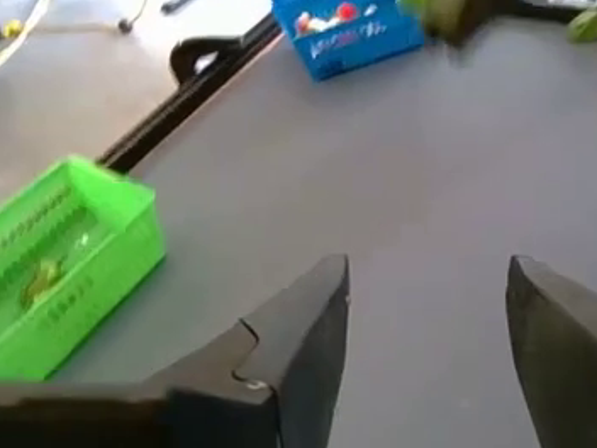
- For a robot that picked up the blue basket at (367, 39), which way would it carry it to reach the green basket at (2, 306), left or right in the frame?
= left
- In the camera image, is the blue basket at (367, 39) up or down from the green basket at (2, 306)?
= up
